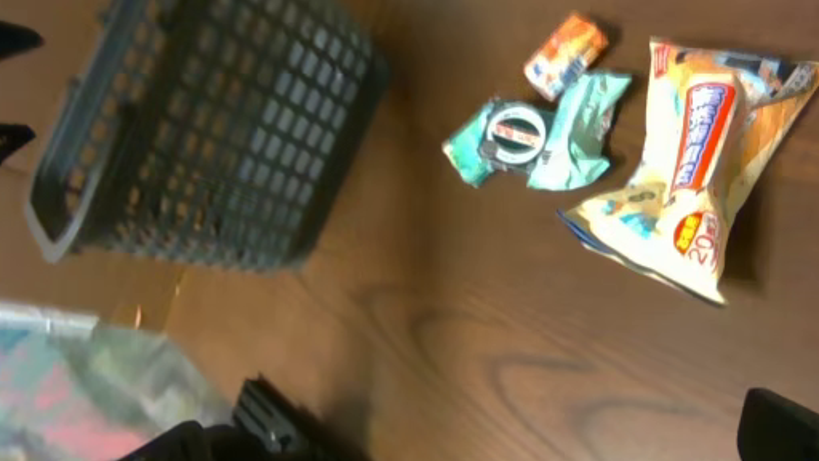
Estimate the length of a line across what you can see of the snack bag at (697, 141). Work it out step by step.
Actual span ≈ 17.5 cm
Endpoints: (637, 271), (740, 52)
Span in the image = √((740 − 637)² + (271 − 52)²) = 242 px
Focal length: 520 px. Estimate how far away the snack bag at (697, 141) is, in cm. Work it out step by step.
Distance = focal length × actual span ÷ span in the image = 520 × 17.5 ÷ 242 = 37.6 cm
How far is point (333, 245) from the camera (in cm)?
68.5
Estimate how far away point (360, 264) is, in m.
0.64
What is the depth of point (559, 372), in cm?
44.1
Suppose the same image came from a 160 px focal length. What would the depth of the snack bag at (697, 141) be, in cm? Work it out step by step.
Distance = focal length × actual span ÷ span in the image = 160 × 17.5 ÷ 242 = 11.6 cm
